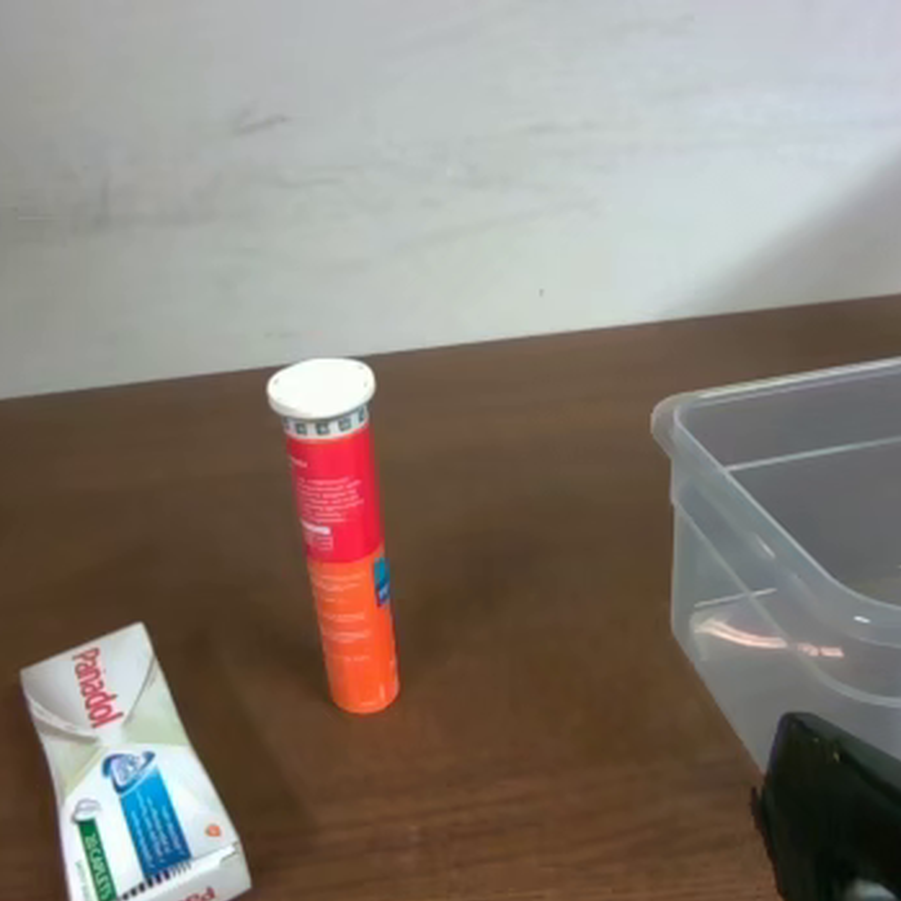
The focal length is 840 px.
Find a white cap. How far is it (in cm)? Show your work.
Pixel: (321, 388)
Edges: (267, 389), (373, 389)
Apparent size = 373 - 267 = 106 px
True size ≈ 3.4 cm
Depth = focal length * true size / apparent size = 840 * 3.4 / 106 = 26.9 cm
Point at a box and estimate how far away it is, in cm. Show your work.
Pixel: (148, 837)
Edges: (57, 809), (199, 761)
Apparent size = sqrt((199 - 57)^2 + (809 - 761)^2) = 150 px
True size ≈ 4.6 cm
Depth = focal length * true size / apparent size = 840 * 4.6 / 150 = 25.8 cm
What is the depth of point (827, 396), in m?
0.306
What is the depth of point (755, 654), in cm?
27.0
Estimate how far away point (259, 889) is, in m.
0.268
